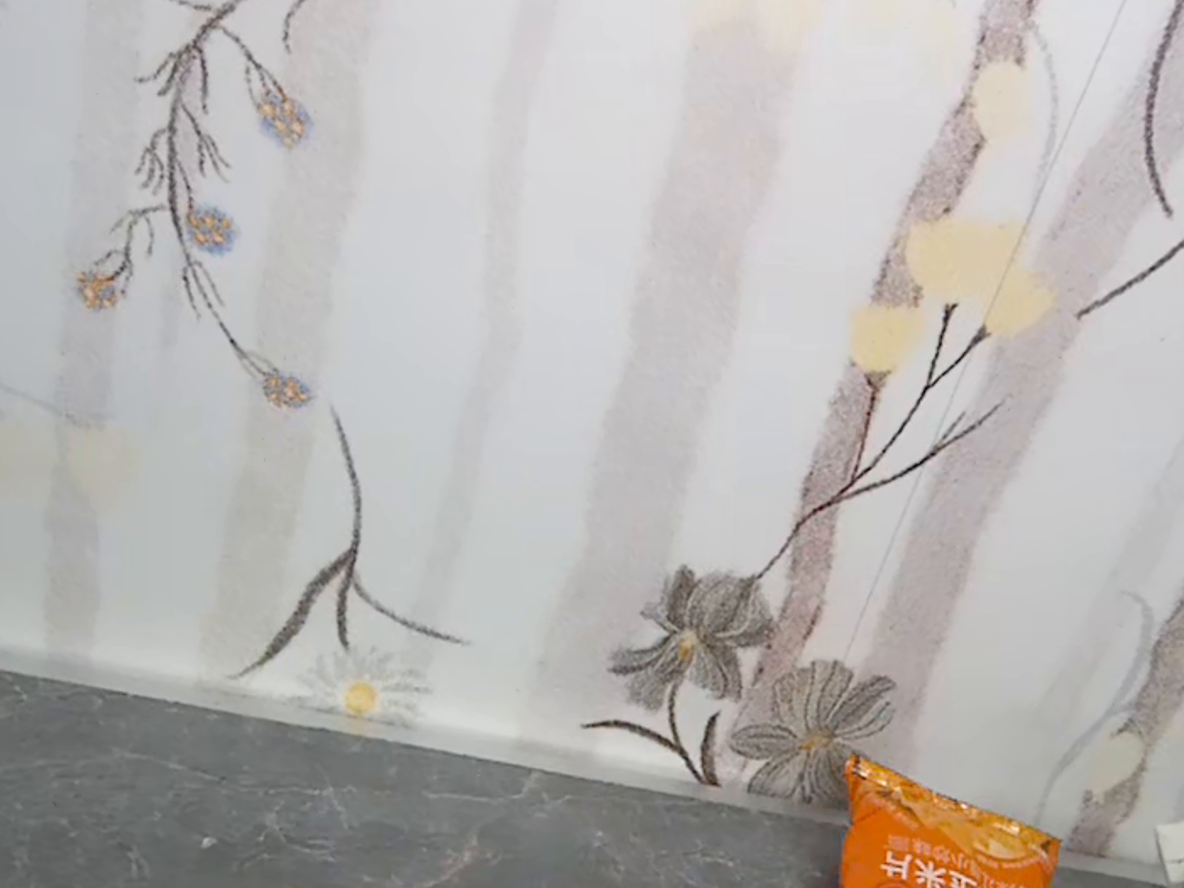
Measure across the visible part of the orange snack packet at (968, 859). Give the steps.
True span ≈ 12.3 cm
Opposite edges: (845, 847), (1055, 868)
Span in the image = sqrt((1055 - 845)^2 + (868 - 847)^2) = 211 px
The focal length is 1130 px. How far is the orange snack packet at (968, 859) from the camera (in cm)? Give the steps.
Depth = focal length * true span / span in the image = 1130 * 12.3 / 211 = 65.9 cm
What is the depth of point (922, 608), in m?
0.686
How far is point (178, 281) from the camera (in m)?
0.563
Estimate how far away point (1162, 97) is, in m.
0.556
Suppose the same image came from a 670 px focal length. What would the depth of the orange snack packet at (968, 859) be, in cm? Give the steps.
Depth = focal length * true span / span in the image = 670 * 12.3 / 211 = 39.1 cm
